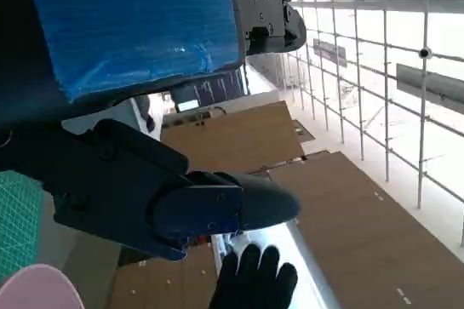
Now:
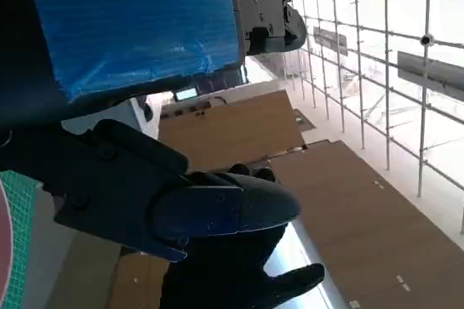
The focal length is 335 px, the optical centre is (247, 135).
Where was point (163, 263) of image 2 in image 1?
[161, 274]
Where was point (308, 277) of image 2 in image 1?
moved
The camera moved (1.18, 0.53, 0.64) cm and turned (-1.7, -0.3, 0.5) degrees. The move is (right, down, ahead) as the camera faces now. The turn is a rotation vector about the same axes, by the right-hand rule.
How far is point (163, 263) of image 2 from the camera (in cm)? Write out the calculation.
Same point in image 1: (161, 274)
Lens distortion: small
Corrected for the turn = (161, 274) rotated by (1.7, 0.3, -0.5) degrees = (165, 263)
Parallax in x = 165 - 163 = 2 px, too small to triangulate
Estimated depth ~ 206.7 cm
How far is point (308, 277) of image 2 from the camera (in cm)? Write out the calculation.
Same point in image 1: it moved, so can't triangulate
Estimated depth ~ 28.3 cm
